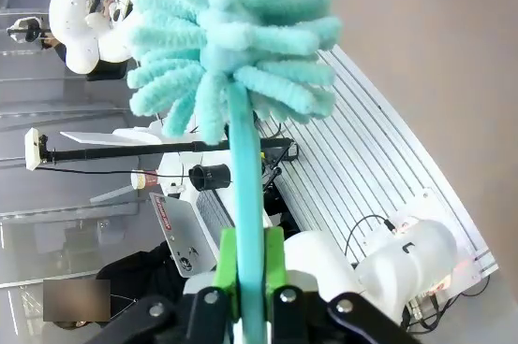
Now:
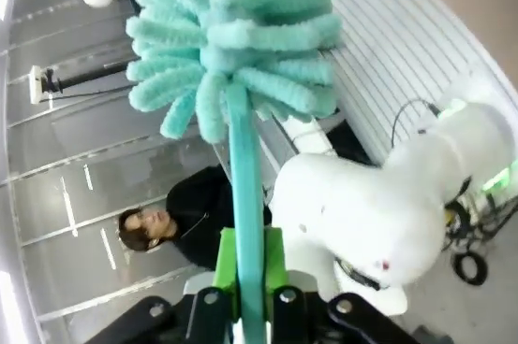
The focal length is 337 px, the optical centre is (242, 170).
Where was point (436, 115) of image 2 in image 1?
[390, 230]
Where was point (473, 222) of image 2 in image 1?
[415, 320]
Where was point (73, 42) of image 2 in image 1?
[16, 94]
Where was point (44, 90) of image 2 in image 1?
[41, 157]
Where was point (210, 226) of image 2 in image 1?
hidden
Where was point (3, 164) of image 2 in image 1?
out of view
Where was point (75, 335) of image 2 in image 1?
out of view
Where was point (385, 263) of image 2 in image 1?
out of view
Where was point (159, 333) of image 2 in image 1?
on the gripper
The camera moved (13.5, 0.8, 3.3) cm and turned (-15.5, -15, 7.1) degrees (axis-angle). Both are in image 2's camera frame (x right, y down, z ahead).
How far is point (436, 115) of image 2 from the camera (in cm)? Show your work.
In image 1: (390, 230)
Lens distortion: too large to triangulate
Depth by eye: about 54.3 cm
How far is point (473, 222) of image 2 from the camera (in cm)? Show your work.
In image 1: (415, 320)
Lens distortion: too large to triangulate
Depth by eye: about 51.0 cm
